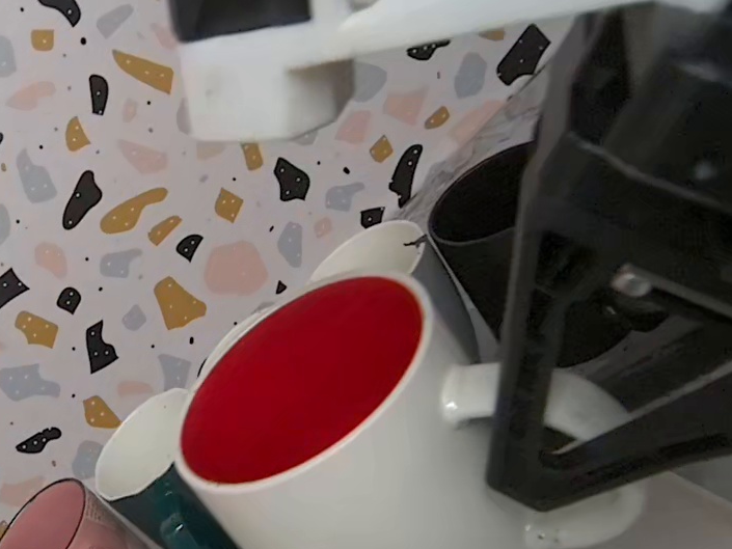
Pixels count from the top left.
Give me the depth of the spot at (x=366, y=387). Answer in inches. 9.8 inches
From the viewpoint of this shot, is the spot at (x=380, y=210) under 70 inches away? Yes
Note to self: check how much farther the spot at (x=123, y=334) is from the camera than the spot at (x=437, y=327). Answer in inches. 16.9 inches
